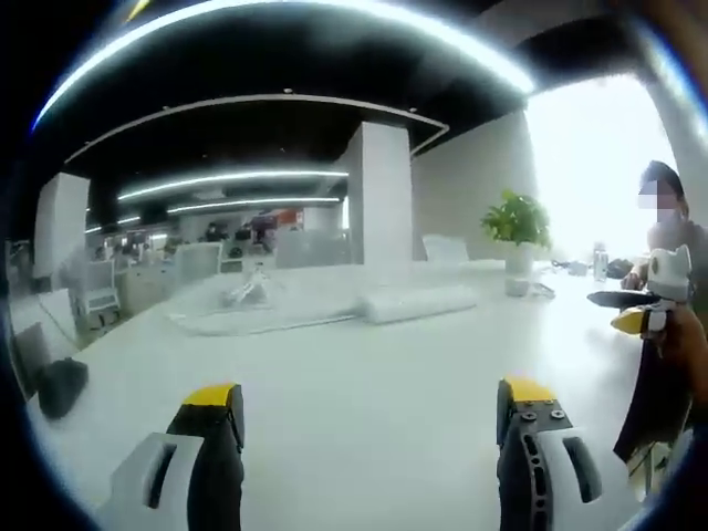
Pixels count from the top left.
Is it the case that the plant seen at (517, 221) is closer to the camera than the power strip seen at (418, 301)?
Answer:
Nope
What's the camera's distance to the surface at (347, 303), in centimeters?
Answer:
About 39.0cm
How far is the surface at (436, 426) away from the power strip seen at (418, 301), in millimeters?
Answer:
About 222mm
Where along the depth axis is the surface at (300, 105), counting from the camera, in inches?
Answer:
About 93.0in
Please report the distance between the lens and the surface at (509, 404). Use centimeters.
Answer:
About 7.8cm
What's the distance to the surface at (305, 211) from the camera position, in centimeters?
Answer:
About 427.6cm
